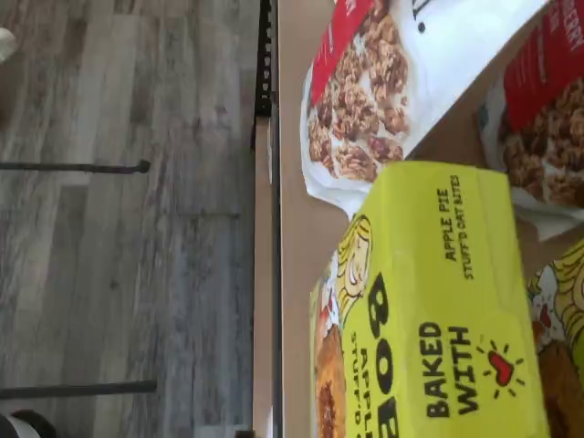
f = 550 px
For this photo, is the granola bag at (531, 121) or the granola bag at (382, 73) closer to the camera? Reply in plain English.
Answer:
In the comparison between the granola bag at (531, 121) and the granola bag at (382, 73), the closer to the camera is the granola bag at (382, 73).
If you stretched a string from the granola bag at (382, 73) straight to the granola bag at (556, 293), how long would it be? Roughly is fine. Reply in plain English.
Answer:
The granola bag at (382, 73) and the granola bag at (556, 293) are 14 centimetres apart.
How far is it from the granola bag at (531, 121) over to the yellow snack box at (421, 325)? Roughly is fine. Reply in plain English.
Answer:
The granola bag at (531, 121) and the yellow snack box at (421, 325) are 22 centimetres apart.
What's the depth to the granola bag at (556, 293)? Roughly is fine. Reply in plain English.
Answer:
In camera coordinates, the granola bag at (556, 293) has a depth of 28 centimetres.
